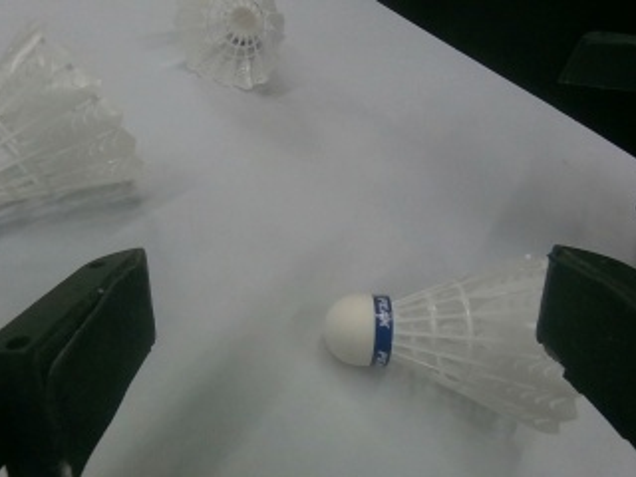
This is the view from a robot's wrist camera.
Is the point at (392, 205) more remote from the camera than the point at (42, 118)? -> yes
What is the depth value of the point at (106, 124)? (Unit: cm) -> ~14.6 cm
Please tell me the depth of the point at (291, 293) as seen from the camera. (Unit: cm) -> ~17.6 cm
Please identify which of the point at (62, 98) and the point at (499, 195) is nearest the camera. -> the point at (62, 98)
Estimate depth: the point at (70, 159). (Unit: cm) -> ~14.7 cm
Could you tell me how far apart the point at (70, 159) and the point at (42, 118) really are? (Unit: cm) -> ~1.6 cm
